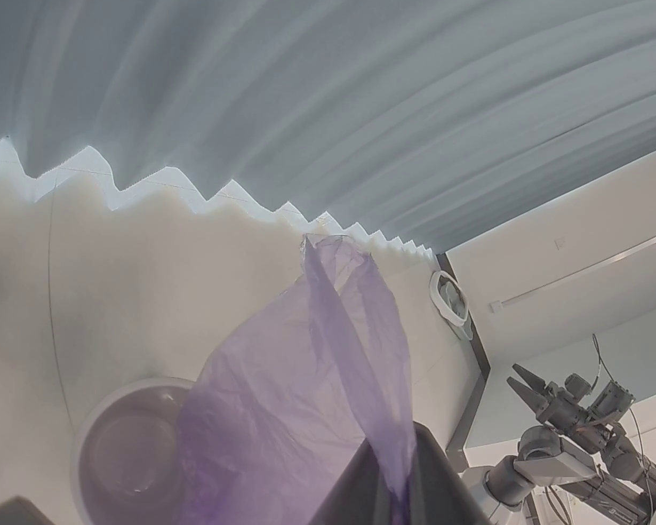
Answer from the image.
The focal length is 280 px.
Q: Is it the case that the spot at (320,179) lies farther from the camera than the spot at (442,386)?
Options: Yes | No
A: No
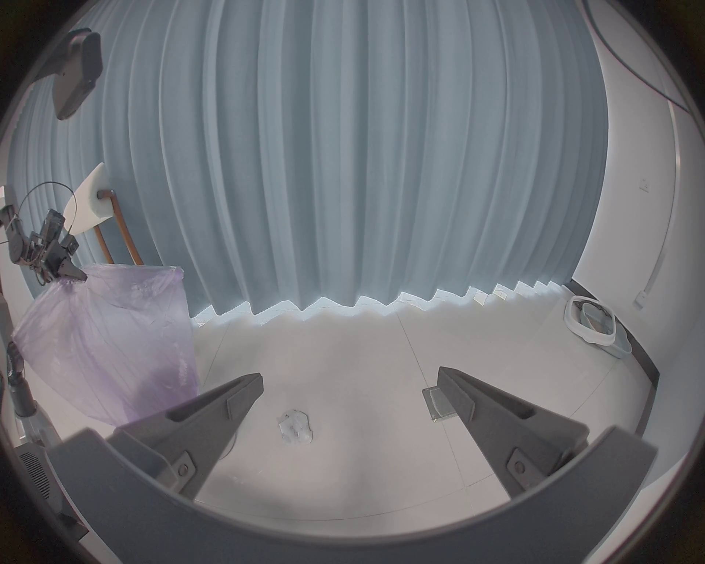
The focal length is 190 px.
Q: Is it the case that the spot at (502,357) lies farther from the camera than the spot at (470,259)?
Options: No | Yes
A: No
